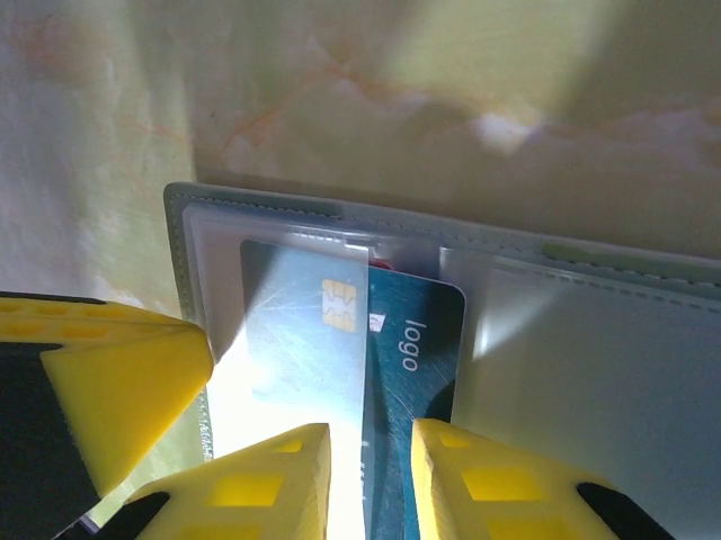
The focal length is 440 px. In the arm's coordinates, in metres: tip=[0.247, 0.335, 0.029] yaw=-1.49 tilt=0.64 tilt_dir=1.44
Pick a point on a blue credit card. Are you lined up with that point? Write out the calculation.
Blue credit card: pixel (417, 312)
Where the gripper would land if lowered vertically: (383, 431)
Error right in the image: about 0.008 m
Error up in the image: about 0.029 m
Image right, in the arm's axes = (cos(yaw), sin(yaw)) = (cos(-1.49), sin(-1.49)) = (0.081, -0.997)
Image up, in the arm's axes = (-sin(yaw), cos(yaw)) = (0.997, 0.081)
Move = error right * image right + error up * image up = 0.008 * (0.081, -0.997) + 0.029 * (0.997, 0.081) = (0.030, -0.006) m
New position = tip + move = (0.247, 0.335) + (0.030, -0.006) = (0.277, 0.329) m
Distance to move = sqrt(0.030^2 + (-0.006)^2) = 0.031 m
Lined up (within 0.02 m)? 0.031 >= 0.02, so no
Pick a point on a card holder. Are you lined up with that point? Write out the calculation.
Card holder: pixel (589, 370)
Where the gripper would land if lowered vertically: (383, 431)
Error right in the image: about 0.038 m
Error up in the image: about 0.023 m
Image right, in the arm's axes = (cos(yaw), sin(yaw)) = (cos(-1.49), sin(-1.49)) = (0.081, -0.997)
Image up, in the arm's axes = (-sin(yaw), cos(yaw)) = (0.997, 0.081)
Move = error right * image right + error up * image up = 0.038 * (0.081, -0.997) + 0.023 * (0.997, 0.081) = (0.026, -0.036) m
New position = tip + move = (0.247, 0.335) + (0.026, -0.036) = (0.273, 0.299) m
Distance to move = sqrt(0.026^2 + (-0.036)^2) = 0.044 m
Lined up (within 0.02 m)? 0.044 >= 0.02, so no
